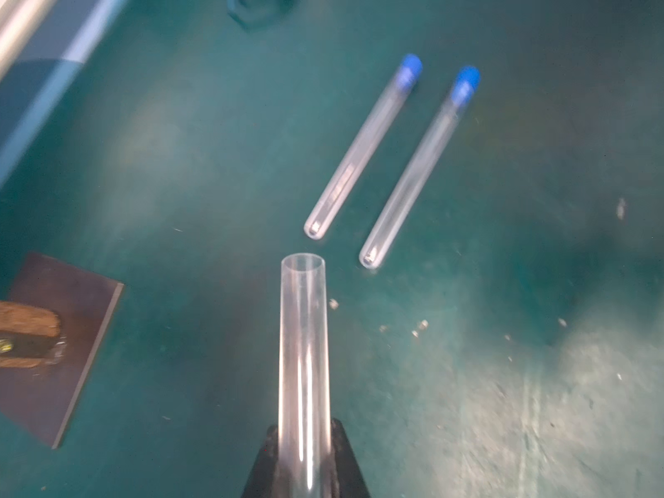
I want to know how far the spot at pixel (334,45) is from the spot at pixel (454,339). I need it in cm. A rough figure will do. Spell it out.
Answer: twenty-six centimetres
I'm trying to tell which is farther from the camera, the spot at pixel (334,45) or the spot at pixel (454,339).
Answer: the spot at pixel (334,45)
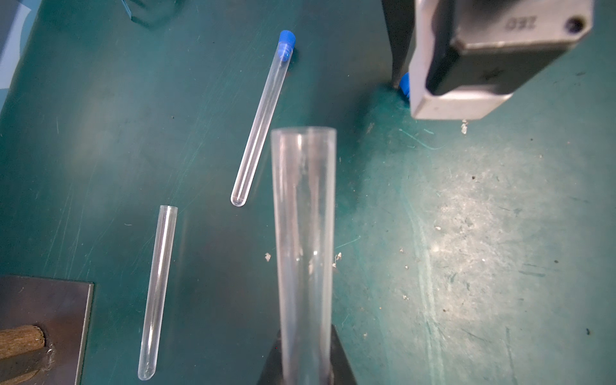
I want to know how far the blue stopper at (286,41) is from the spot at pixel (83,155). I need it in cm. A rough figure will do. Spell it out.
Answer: twenty-six centimetres
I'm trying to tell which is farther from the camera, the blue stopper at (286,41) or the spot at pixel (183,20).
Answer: the spot at pixel (183,20)
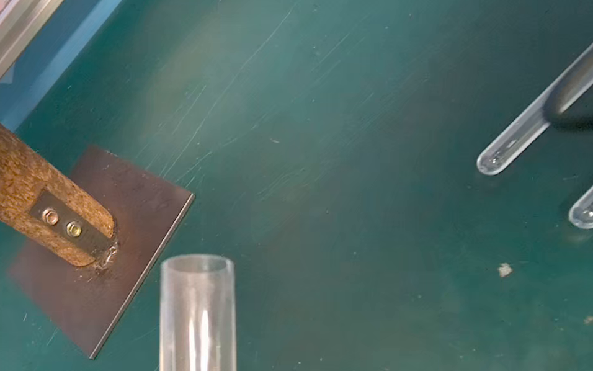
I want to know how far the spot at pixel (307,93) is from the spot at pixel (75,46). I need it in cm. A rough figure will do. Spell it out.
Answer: twenty-eight centimetres
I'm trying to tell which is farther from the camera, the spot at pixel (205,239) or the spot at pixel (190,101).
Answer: the spot at pixel (190,101)
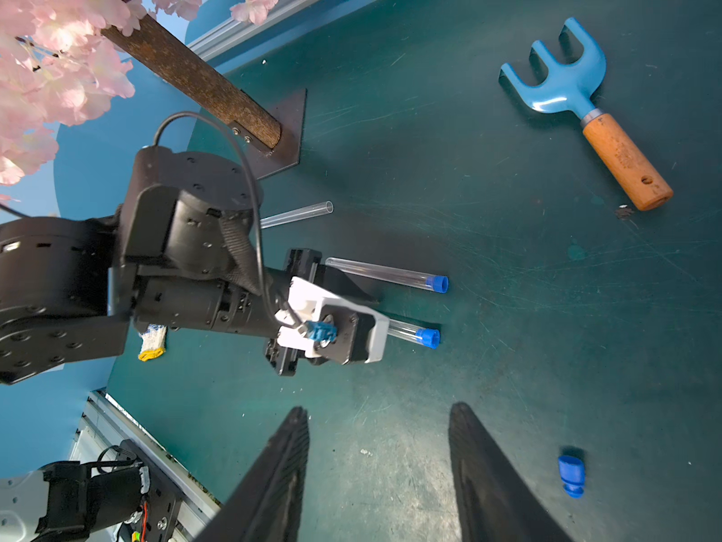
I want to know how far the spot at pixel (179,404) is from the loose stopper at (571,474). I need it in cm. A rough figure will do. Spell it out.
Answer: fifty-two centimetres
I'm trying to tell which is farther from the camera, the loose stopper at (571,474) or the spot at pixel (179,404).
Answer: the spot at pixel (179,404)
